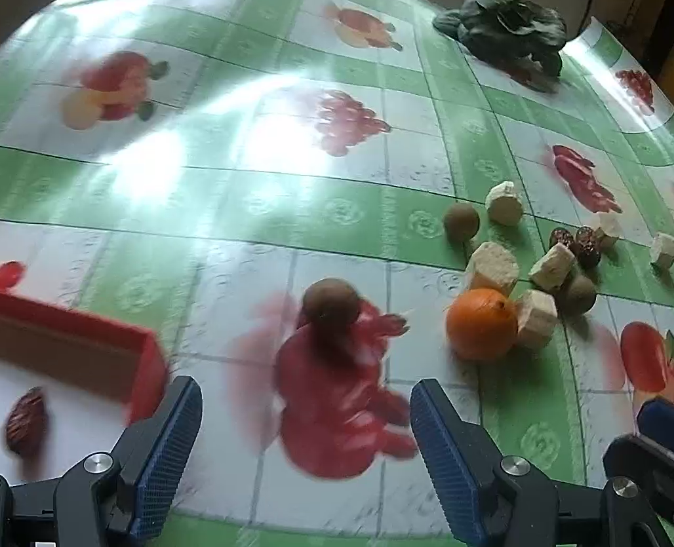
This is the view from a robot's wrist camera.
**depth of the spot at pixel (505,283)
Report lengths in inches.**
7.3in

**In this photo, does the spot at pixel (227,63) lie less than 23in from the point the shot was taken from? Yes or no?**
Yes

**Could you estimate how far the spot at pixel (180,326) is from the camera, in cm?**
17.8cm

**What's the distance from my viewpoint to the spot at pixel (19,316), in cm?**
15.0cm

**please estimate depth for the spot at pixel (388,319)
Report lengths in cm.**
19.6cm

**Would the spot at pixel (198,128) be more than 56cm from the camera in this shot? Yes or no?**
No

